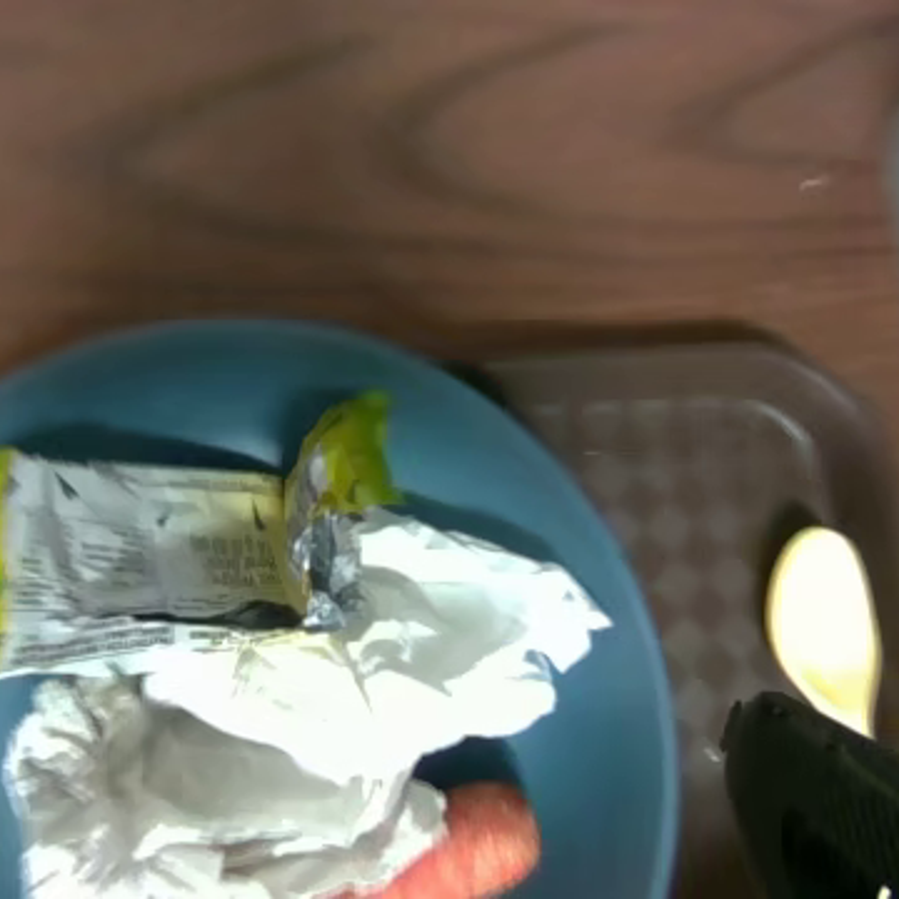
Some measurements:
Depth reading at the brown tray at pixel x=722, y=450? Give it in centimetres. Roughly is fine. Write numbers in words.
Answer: twenty-six centimetres
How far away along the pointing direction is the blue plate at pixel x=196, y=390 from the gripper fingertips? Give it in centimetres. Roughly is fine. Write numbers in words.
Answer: twelve centimetres
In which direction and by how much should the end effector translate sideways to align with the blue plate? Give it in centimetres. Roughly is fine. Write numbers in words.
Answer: four centimetres left
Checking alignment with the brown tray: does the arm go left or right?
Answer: right
